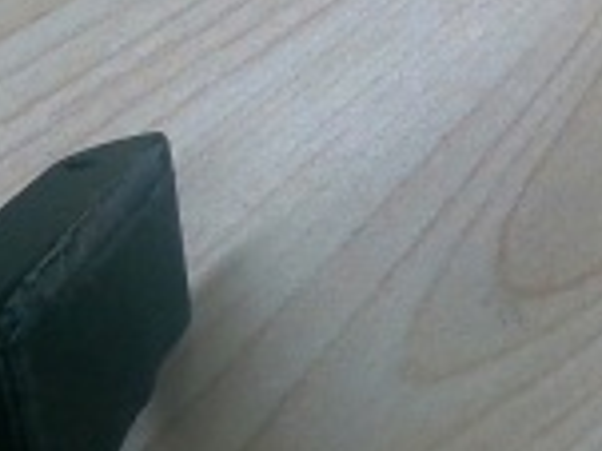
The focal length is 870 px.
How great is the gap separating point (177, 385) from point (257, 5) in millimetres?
53

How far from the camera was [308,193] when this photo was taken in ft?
0.361

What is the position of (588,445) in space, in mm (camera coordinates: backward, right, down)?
(-93, 32, 24)

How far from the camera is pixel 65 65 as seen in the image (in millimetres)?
123

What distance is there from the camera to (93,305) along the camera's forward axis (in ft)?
0.246

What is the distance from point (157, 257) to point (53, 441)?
22 mm

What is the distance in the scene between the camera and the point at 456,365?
98 millimetres

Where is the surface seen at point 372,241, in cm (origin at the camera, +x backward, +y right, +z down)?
(-10.6, 0.9, 0.2)

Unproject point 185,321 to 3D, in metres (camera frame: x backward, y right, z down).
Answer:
(-0.104, -0.013, 0.011)

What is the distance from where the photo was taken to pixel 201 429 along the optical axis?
0.101 metres

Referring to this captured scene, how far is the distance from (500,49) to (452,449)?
0.053 meters

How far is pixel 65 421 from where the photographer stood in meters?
0.071

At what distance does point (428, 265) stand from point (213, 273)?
0.085 feet

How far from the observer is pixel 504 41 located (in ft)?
0.375

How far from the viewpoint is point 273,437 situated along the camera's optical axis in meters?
0.099

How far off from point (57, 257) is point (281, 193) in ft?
0.141

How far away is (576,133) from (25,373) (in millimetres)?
72

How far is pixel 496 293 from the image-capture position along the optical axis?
0.101m
